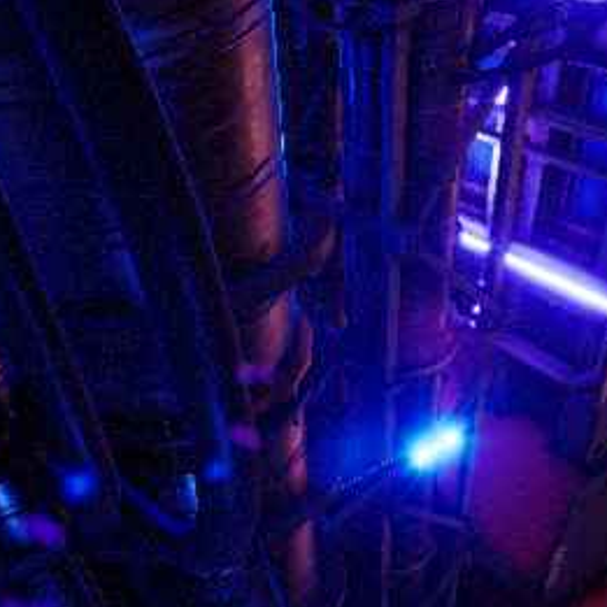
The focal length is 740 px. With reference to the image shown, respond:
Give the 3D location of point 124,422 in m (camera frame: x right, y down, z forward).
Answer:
(-1.10, 0.72, 4.43)

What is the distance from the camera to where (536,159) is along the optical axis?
58.4ft

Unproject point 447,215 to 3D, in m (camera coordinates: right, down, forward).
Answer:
(1.75, -1.00, 10.77)

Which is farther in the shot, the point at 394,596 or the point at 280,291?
the point at 394,596

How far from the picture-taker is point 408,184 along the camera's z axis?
10.3m

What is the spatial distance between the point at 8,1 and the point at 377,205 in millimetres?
8078

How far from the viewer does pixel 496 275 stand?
1178 cm

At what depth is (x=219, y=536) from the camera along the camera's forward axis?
2290mm

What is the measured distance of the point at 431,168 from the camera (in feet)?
33.5

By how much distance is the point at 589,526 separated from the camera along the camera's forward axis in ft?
48.9

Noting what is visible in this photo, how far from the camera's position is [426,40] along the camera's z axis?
937cm

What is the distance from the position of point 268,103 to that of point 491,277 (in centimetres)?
828

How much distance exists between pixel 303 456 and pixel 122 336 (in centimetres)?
217

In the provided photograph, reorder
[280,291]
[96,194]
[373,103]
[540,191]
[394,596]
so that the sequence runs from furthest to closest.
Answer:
[540,191] → [394,596] → [373,103] → [280,291] → [96,194]

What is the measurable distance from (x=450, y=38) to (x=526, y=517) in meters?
12.7

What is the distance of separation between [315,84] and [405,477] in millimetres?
6230

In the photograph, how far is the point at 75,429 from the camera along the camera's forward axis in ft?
9.38

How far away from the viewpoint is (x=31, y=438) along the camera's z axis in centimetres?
484

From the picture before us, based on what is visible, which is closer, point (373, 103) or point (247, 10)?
point (247, 10)

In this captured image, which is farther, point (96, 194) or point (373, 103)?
point (373, 103)

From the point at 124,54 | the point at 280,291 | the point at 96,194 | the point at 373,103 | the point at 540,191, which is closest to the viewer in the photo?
the point at 124,54

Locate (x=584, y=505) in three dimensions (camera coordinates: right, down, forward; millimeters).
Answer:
(4868, 3692, 13870)

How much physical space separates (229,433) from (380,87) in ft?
27.1
